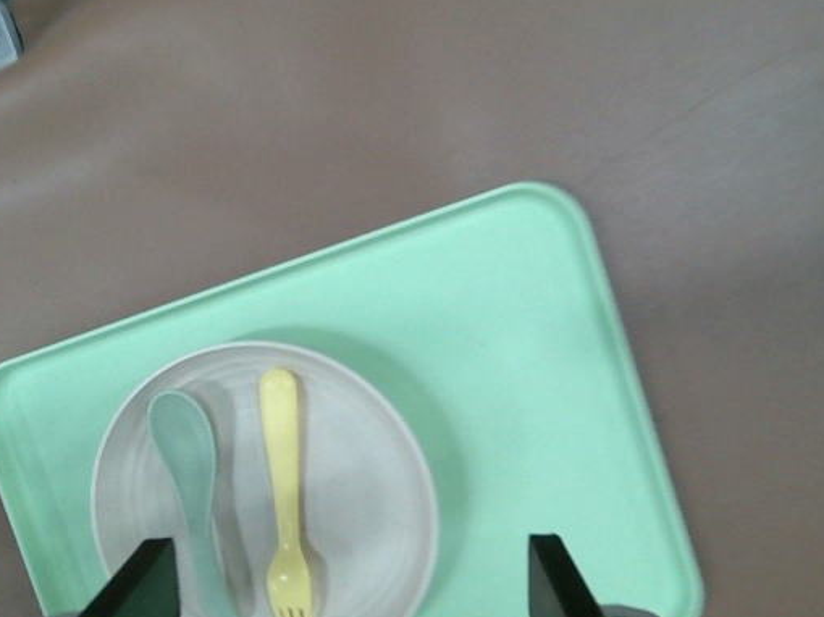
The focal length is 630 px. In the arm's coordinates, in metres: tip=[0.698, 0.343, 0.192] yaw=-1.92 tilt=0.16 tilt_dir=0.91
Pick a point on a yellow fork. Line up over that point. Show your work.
Yellow fork: at (288, 580)
Going straight down, the gripper lands at: (424, 403)
Offset right in the picture ≈ -0.078 m
Offset up in the picture ≈ -0.100 m
Picture right, in the arm's axes = (cos(yaw), sin(yaw)) = (cos(-1.92), sin(-1.92)) = (-0.342, -0.940)
Picture up, in the arm's axes = (-sin(yaw), cos(yaw)) = (0.940, -0.342)
Move = offset right × picture right + offset up × picture up = -0.078 × (-0.342, -0.940) + (-0.100) × (0.940, -0.342) = (-0.067, 0.108) m
Target = tip + move = (0.698, 0.343) + (-0.067, 0.108) = (0.631, 0.451) m
Distance to move = √((-0.067)² + 0.108²) = 0.127 m
Lined up to begin with (within 0.02 m)? 0.127 ≥ 0.02, so no
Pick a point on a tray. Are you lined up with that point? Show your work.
Tray: at (472, 309)
Going straight down, the gripper lands at: (424, 403)
Offset right in the picture ≈ 0.027 m
Offset up in the picture ≈ 0.054 m
Picture right, in the arm's axes = (cos(yaw), sin(yaw)) = (cos(-1.92), sin(-1.92)) = (-0.342, -0.940)
Picture up, in the arm's axes = (-sin(yaw), cos(yaw)) = (0.940, -0.342)
Move = offset right × picture right + offset up × picture up = 0.027 × (-0.342, -0.940) + 0.054 × (0.940, -0.342) = (0.042, -0.044) m
Target = tip + move = (0.698, 0.343) + (0.042, -0.044) = (0.740, 0.299) m
Distance to move = √(0.042² + (-0.044)²) = 0.061 m
Lined up (within 0.02 m)? 0.061 ≥ 0.02, so no
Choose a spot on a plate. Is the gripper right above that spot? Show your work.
Plate: at (367, 488)
Going straight down, the gripper lands at: (424, 403)
Offset right in the picture ≈ -0.033 m
Offset up in the picture ≈ -0.048 m
Picture right, in the arm's axes = (cos(yaw), sin(yaw)) = (cos(-1.92), sin(-1.92)) = (-0.342, -0.940)
Picture up, in the arm's axes = (-sin(yaw), cos(yaw)) = (0.940, -0.342)
Move = offset right × picture right + offset up × picture up = -0.033 × (-0.342, -0.940) + (-0.048) × (0.940, -0.342) = (-0.034, 0.047) m
Target = tip + move = (0.698, 0.343) + (-0.034, 0.047) = (0.664, 0.390) m
Distance to move = √((-0.034)² + 0.047²) = 0.058 m
Lined up (within 0.02 m)? 0.058 ≥ 0.02, so no
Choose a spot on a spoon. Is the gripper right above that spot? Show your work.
Spoon: at (181, 427)
Going straight down, the gripper lands at: (424, 403)
Offset right in the picture ≈ -0.134 m
Offset up in the picture ≈ -0.011 m
Picture right, in the arm's axes = (cos(yaw), sin(yaw)) = (cos(-1.92), sin(-1.92)) = (-0.342, -0.940)
Picture up, in the arm's axes = (-sin(yaw), cos(yaw)) = (0.940, -0.342)
Move = offset right × picture right + offset up × picture up = -0.134 × (-0.342, -0.940) + (-0.011) × (0.940, -0.342) = (0.035, 0.130) m
Target = tip + move = (0.698, 0.343) + (0.035, 0.130) = (0.733, 0.473) m
Distance to move = √(0.035² + 0.130²) = 0.135 m
Lined up (within 0.02 m)? 0.135 ≥ 0.02, so no
